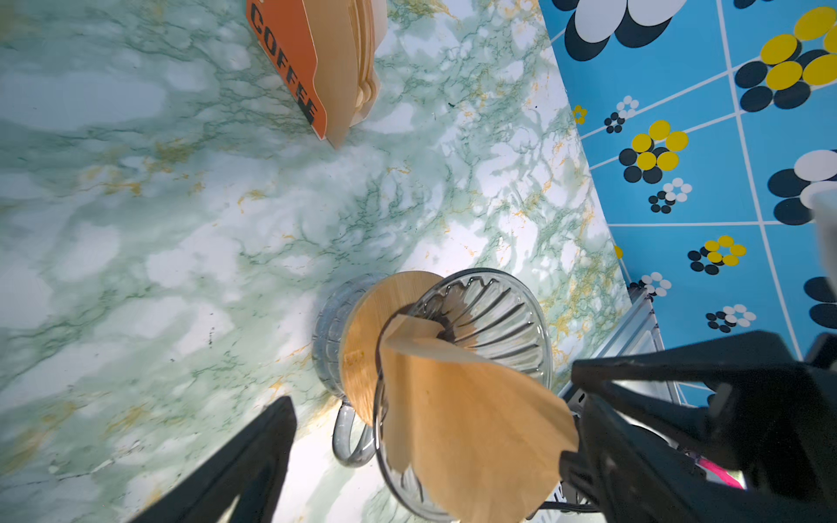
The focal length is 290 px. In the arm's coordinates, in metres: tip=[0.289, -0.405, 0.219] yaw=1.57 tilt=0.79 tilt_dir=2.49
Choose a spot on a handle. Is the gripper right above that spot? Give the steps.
Handle: at (353, 462)
Spot straight below the gripper: (349, 353)
Error right in the image ≈ 0.032 m
Error up in the image ≈ -0.106 m
Image right, in the arm's axes = (cos(yaw), sin(yaw)) = (cos(1.57), sin(1.57)) = (0.001, 1.000)
Image up, in the arm's axes = (-sin(yaw), cos(yaw)) = (-1.000, 0.001)
Move = error right · image right + error up · image up = 0.032 · (0.001, 1.000) + (-0.106) · (-1.000, 0.001) = (0.106, 0.032) m
Target = tip + move = (0.289, -0.405) + (0.106, 0.032) = (0.395, -0.373) m
Distance to move = √(0.106² + 0.032²) = 0.111 m
Lined up (within 0.02 m)? 0.111 ≥ 0.02, so no
